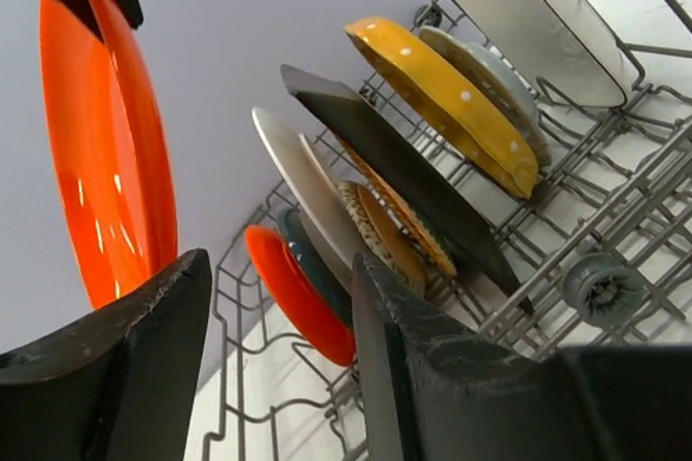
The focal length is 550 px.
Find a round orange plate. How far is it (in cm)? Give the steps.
Pixel: (298, 300)
Edges: (249, 228), (348, 364)
Apparent size = sqrt((348 - 249)^2 + (364 - 228)^2) = 168 px
Physical size: about 14.1 cm
Distance = focal length * physical size / apparent size = 550 * 14.1 / 168 = 46.2 cm
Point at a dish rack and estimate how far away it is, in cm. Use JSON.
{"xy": [644, 203], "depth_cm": 24.2}
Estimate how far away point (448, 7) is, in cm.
63.5
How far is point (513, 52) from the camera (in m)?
0.469
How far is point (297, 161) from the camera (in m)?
0.441
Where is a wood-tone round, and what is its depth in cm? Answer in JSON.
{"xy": [382, 235], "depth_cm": 40.0}
